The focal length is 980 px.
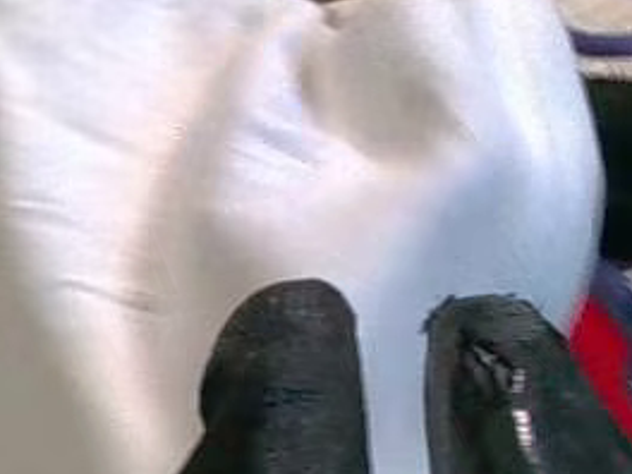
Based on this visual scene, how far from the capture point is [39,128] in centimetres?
21.0

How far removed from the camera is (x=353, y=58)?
0.670 feet

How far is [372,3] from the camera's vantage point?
21.6 centimetres

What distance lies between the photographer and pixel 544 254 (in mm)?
177

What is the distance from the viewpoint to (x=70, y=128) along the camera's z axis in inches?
8.29

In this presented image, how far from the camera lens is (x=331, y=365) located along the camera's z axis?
8.0 cm

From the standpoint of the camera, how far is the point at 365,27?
21.1 cm

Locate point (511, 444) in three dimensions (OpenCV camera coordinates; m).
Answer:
(0.014, 0.015, 0.068)

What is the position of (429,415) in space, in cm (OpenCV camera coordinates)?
(1.0, 1.6, 8.8)

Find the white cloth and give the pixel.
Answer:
[15, 281]

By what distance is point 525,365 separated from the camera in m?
0.077

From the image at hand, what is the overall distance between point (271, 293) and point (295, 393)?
22 mm
